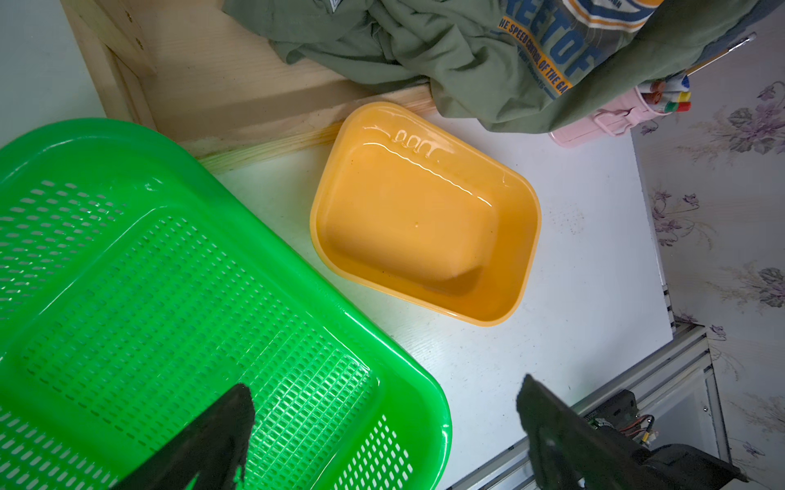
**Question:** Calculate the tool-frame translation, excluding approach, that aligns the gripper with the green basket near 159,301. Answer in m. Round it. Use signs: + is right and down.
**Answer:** -0.22, 0.08

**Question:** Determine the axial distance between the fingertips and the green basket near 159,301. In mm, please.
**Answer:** 145

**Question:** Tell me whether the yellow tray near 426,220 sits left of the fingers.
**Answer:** No

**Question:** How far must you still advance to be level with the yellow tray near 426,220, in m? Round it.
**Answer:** 0.25

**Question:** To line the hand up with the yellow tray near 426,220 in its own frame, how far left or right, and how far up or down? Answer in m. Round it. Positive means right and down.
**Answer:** 0.05, 0.04

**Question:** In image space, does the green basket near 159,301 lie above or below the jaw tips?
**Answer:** Above

